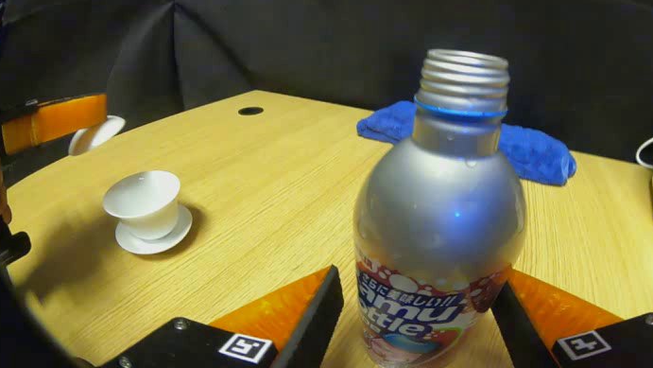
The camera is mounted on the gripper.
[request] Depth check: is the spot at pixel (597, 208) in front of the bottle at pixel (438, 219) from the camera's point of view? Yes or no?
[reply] No.
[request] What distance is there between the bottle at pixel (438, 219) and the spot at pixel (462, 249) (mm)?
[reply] distance from the bottle at pixel (438, 219) to the spot at pixel (462, 249) is roughly 12 mm
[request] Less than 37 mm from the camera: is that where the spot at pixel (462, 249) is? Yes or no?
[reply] No.
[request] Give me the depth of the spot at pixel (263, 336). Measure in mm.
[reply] The depth of the spot at pixel (263, 336) is 89 mm.
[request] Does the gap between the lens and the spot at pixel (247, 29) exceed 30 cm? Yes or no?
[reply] Yes.
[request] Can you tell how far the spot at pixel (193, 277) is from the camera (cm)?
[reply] The spot at pixel (193, 277) sits 22.3 cm from the camera.
